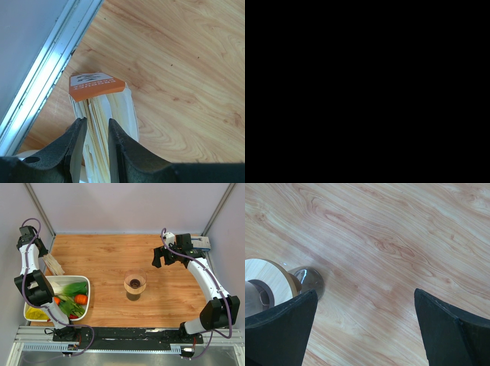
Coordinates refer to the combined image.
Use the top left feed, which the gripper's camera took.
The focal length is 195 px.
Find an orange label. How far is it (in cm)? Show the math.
Position in the image: (95, 85)
Opposite edges: (68, 90), (118, 78)
Apparent size = √((118 - 68)² + (90 - 78)²) = 51 px
Physical size ≈ 4.8 cm
Distance from the camera = focal length · physical size / apparent size = 195 · 4.8 / 51 = 18.4 cm
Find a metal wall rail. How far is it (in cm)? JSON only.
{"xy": [38, 84], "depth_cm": 32.8}
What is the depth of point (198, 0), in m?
0.286
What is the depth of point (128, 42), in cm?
29.4
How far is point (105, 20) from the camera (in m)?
0.288
